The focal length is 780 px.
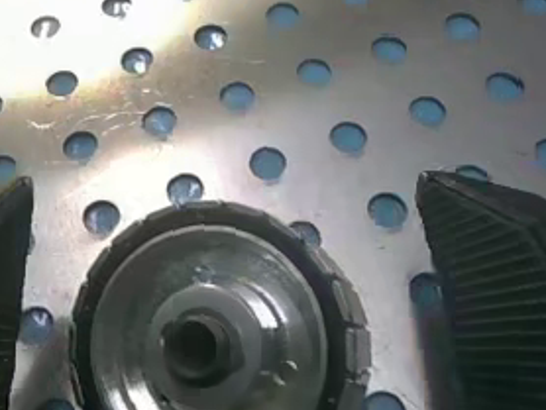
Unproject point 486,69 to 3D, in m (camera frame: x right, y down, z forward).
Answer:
(0.038, -0.025, 0.145)

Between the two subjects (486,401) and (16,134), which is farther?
(16,134)

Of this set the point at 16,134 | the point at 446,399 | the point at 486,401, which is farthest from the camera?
the point at 16,134

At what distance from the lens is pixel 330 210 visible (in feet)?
0.429

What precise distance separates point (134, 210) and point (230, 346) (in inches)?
1.55

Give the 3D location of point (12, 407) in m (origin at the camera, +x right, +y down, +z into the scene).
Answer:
(-0.038, 0.030, 0.112)

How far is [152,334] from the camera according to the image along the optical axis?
101 millimetres

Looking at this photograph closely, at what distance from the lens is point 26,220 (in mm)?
99

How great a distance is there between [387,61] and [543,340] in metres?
0.077

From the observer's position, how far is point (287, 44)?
148mm

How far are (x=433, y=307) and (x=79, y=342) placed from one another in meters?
0.053

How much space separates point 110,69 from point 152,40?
0.034 ft

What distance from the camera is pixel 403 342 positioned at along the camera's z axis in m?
0.119

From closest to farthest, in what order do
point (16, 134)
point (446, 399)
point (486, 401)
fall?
point (486, 401) < point (446, 399) < point (16, 134)

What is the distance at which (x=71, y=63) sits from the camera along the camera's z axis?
145 mm

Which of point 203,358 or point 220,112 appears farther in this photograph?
point 220,112

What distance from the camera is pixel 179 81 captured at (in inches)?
5.66

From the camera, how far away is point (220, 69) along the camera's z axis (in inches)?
5.72

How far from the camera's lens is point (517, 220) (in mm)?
87

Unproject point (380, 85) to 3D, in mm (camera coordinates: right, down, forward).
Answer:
(19, -22, 143)

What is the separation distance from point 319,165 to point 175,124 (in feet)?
0.087

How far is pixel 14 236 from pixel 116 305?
1.7cm

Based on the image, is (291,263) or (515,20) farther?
(515,20)
